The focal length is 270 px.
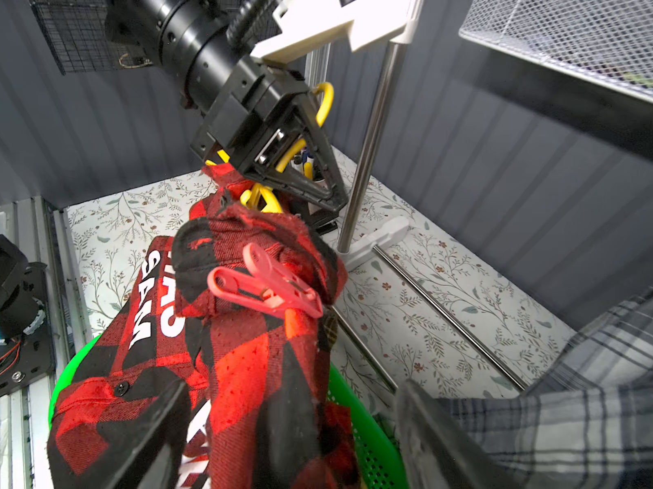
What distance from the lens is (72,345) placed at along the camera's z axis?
37.5 centimetres

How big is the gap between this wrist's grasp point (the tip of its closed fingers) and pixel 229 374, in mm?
42

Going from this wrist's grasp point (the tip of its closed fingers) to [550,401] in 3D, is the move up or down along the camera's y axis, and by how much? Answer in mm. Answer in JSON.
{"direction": "down", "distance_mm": 44}

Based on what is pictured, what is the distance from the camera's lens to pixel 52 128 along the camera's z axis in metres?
0.49

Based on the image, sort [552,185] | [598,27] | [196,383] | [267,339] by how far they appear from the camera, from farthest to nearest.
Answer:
[552,185], [598,27], [196,383], [267,339]

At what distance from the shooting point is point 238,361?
0.12m

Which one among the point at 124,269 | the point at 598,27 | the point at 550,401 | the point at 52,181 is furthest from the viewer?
the point at 52,181

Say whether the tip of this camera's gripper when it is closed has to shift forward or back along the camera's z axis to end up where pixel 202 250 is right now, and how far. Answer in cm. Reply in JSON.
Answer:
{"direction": "forward", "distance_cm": 4.7}

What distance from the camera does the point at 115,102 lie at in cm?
53.6

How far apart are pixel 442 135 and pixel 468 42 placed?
0.502 ft

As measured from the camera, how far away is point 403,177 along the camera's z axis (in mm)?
720

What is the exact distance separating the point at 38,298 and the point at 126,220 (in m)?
0.20

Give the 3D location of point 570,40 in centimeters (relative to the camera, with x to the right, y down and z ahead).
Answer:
(27.9, -22.0, 34.5)

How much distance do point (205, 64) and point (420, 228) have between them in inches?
23.06

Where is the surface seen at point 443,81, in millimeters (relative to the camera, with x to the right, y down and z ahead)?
(229, -302, 567)

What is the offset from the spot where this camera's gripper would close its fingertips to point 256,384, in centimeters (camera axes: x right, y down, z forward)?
(-2.2, 0.8, 2.3)

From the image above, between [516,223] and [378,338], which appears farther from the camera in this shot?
[516,223]

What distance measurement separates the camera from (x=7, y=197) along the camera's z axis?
0.51 m

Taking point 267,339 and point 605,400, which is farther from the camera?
point 605,400

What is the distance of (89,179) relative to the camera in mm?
584

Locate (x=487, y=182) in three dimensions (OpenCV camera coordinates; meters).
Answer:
(0.313, -0.115, 0.577)

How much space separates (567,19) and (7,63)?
0.82 m

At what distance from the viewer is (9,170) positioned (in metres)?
0.48

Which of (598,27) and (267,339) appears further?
(598,27)

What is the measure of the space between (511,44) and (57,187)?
0.87 m

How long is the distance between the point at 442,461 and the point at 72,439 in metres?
0.28

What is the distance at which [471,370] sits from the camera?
1.511 feet
